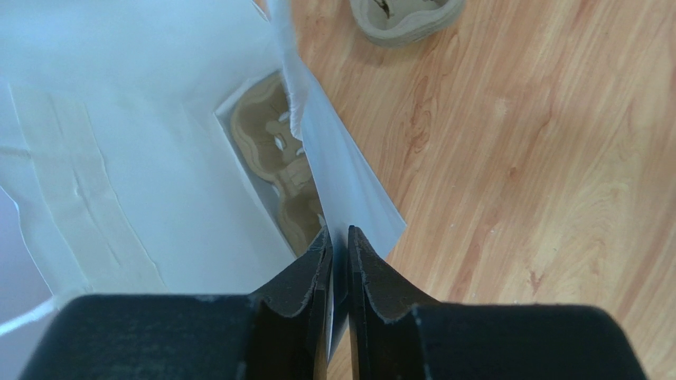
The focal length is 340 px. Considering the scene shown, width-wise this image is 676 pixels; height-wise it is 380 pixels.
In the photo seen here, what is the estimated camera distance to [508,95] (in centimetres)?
34.7

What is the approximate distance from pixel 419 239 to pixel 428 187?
5.8 centimetres

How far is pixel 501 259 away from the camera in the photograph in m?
0.349

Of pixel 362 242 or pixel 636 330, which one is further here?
pixel 636 330

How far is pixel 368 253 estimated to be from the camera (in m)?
0.109

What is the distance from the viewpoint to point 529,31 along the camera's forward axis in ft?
1.120

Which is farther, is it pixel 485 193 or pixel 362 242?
pixel 485 193

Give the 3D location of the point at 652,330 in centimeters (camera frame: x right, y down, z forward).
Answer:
(28.4, 12.6, 31.2)

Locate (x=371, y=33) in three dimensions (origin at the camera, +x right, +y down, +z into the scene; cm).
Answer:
(2.7, -15.2, 32.4)

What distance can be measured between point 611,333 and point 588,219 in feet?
1.193

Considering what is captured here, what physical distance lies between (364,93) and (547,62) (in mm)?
187

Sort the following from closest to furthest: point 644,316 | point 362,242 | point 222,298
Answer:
point 222,298, point 362,242, point 644,316

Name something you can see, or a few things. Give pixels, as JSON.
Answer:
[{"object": "pulp cup tray", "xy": [278, 158]}]

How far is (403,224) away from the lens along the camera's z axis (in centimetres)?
37.2

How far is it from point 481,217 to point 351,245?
27.5 cm

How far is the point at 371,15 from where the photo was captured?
1.079 ft

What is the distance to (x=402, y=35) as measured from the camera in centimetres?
31.7

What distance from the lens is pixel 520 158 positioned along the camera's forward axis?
1.128ft
